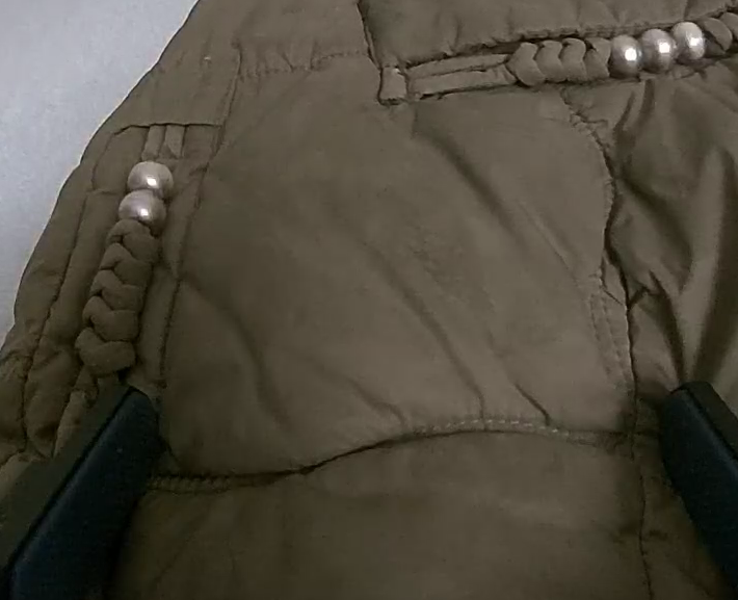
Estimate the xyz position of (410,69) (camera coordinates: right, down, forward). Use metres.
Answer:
(0.010, -0.058, 0.154)

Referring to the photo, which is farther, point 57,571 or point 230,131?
point 230,131

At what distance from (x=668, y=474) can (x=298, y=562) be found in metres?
0.061

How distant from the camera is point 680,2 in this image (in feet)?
0.475

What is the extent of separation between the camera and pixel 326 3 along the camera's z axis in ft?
0.569

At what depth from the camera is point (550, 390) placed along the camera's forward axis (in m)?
0.107

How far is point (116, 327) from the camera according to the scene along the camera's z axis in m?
0.127

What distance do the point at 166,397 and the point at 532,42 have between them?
0.393 ft

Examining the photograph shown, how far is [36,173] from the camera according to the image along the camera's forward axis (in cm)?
22.9

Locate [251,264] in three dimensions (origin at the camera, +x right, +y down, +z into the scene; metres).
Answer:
(-0.024, -0.007, 0.129)

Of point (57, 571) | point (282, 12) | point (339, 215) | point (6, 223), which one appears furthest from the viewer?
point (6, 223)

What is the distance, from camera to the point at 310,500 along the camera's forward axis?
10.3 centimetres

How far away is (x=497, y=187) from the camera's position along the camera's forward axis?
0.128m

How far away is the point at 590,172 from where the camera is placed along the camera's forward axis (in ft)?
0.416

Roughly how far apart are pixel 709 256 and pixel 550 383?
38mm

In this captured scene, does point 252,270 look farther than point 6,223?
No

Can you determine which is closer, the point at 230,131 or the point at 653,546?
the point at 653,546

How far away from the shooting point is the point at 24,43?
31.8cm

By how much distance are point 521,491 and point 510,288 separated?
3.7 centimetres

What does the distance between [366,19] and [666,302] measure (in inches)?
4.42

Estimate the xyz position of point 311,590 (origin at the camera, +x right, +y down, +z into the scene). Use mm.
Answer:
(-9, 45, 92)

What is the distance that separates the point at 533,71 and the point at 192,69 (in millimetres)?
93

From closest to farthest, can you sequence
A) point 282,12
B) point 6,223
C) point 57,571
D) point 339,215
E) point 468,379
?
point 57,571 < point 468,379 < point 339,215 < point 282,12 < point 6,223
